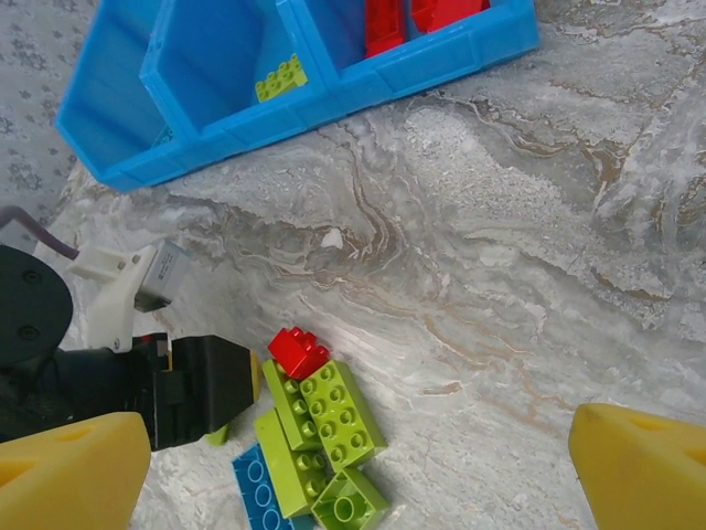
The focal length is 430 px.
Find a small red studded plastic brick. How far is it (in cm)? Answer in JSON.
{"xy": [295, 348], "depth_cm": 29.8}
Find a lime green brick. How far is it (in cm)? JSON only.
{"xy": [349, 431], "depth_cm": 26.8}
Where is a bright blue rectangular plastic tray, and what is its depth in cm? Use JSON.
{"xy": [160, 104], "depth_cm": 38.7}
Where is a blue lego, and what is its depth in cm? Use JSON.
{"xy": [248, 466], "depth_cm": 29.7}
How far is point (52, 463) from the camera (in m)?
0.068
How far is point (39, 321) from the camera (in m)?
0.168
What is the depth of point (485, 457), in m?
0.241
